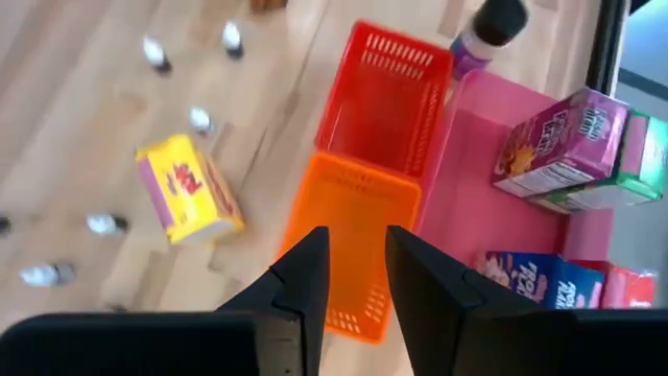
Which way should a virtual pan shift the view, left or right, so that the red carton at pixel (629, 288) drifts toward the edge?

left

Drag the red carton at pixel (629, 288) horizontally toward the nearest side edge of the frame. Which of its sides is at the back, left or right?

left

